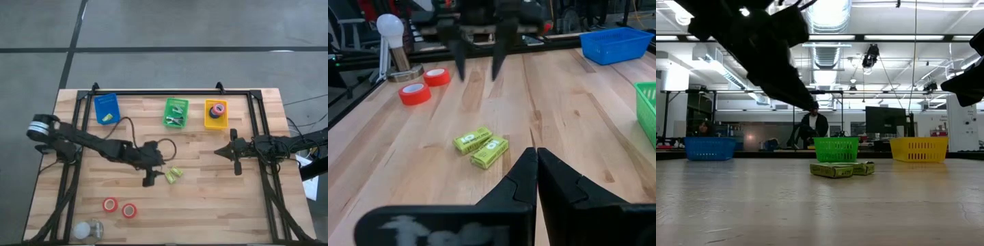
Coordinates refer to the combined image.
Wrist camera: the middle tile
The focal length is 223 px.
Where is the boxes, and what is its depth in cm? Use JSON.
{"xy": [481, 148], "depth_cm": 30.1}
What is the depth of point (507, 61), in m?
0.63
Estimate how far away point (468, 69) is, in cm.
59.8
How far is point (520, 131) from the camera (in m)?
0.35
